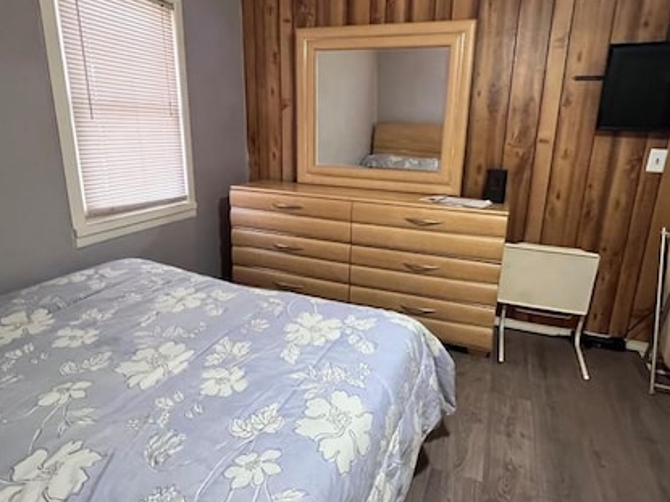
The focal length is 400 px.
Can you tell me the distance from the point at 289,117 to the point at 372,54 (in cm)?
75

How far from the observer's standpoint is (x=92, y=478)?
0.82m

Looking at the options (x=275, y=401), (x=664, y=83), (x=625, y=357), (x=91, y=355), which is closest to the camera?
(x=275, y=401)

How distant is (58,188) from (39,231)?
8.3 inches

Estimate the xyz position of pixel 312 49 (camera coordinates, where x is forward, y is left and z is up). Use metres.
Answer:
(2.70, 0.15, 1.38)

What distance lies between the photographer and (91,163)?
204 centimetres

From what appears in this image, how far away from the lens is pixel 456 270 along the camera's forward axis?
2225mm

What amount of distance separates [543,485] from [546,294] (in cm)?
117

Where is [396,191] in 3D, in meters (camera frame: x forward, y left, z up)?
(2.67, -0.42, 0.41)

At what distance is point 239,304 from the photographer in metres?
1.57

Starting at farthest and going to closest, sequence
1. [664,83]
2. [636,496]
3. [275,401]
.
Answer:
[664,83] > [636,496] > [275,401]

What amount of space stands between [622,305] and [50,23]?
3.33m

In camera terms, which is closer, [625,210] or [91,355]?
[91,355]

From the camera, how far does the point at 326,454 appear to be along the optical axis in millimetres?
869

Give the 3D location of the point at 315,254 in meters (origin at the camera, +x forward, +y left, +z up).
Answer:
(2.57, 0.11, -0.01)

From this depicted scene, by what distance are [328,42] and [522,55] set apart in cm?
122

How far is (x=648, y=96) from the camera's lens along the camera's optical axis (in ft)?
6.54

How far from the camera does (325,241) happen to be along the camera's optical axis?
2.52 metres

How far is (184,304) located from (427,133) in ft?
5.88

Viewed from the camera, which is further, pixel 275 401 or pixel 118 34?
pixel 118 34

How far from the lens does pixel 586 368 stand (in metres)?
2.27

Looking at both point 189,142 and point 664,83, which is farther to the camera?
point 189,142

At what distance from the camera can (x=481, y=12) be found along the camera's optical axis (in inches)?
90.5
